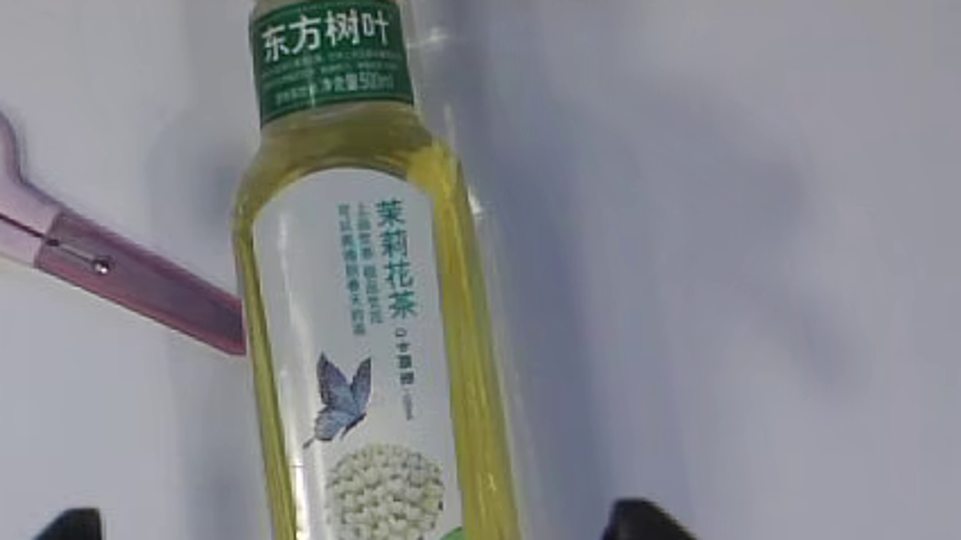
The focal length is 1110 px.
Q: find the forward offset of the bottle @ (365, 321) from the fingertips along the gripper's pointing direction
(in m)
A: 0.134 meters in the pointing direction.
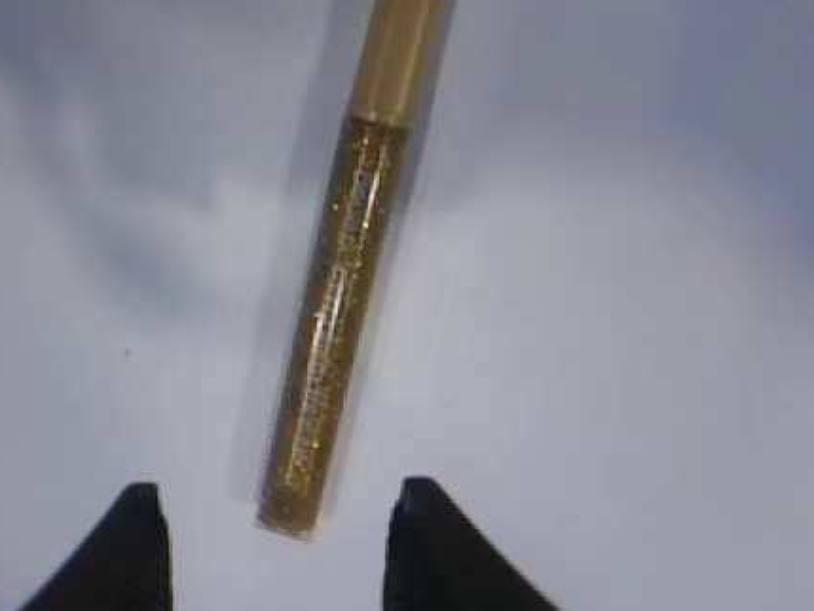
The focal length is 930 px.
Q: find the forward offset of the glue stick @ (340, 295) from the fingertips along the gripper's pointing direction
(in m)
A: 0.081 meters in the pointing direction.
